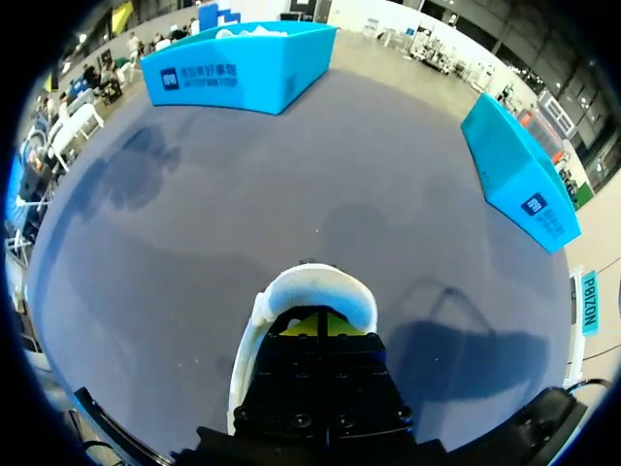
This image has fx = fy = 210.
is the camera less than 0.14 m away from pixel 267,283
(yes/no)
No.
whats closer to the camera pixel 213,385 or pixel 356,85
Pretty sure it's pixel 213,385.
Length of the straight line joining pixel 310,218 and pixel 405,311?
About 0.140 m apart.
